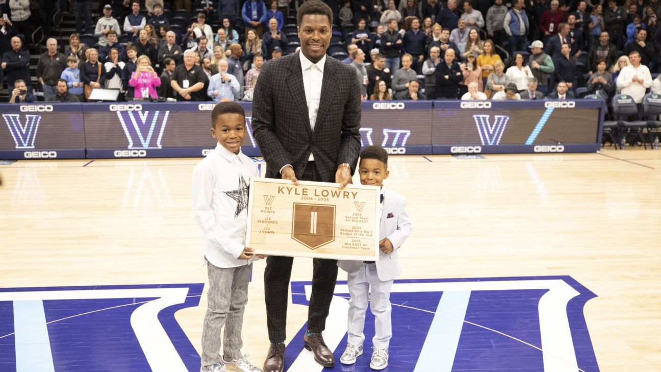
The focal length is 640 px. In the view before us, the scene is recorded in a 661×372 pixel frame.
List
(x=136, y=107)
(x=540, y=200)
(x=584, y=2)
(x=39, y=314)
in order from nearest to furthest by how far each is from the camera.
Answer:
(x=39, y=314)
(x=540, y=200)
(x=136, y=107)
(x=584, y=2)

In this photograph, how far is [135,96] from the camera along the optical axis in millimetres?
12602

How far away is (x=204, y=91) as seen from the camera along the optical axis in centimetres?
1282

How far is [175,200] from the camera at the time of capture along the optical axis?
8.60 m

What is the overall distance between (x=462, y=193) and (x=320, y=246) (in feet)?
18.8

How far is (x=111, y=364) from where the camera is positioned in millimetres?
3996

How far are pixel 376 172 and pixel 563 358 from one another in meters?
1.75

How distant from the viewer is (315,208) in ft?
11.8

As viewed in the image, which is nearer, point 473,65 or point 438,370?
point 438,370

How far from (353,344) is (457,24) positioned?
13.2 m

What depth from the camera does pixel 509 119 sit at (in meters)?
12.4

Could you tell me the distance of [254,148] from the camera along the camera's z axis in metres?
12.1

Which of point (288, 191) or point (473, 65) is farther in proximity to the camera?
point (473, 65)

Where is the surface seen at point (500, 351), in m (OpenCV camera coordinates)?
(1.12, 1.09, 4.19)

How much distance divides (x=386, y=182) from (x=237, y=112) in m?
6.28

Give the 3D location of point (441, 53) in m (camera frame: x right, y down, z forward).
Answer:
(2.52, -3.02, 14.46)

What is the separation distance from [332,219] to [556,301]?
7.82 ft

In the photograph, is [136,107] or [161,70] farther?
[161,70]

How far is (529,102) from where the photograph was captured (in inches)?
484

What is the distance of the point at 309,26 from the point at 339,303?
92.7 inches

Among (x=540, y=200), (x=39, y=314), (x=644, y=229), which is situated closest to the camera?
(x=39, y=314)

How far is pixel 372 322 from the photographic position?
4637mm

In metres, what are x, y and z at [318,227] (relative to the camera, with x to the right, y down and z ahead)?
(-0.07, 0.24, 3.60)
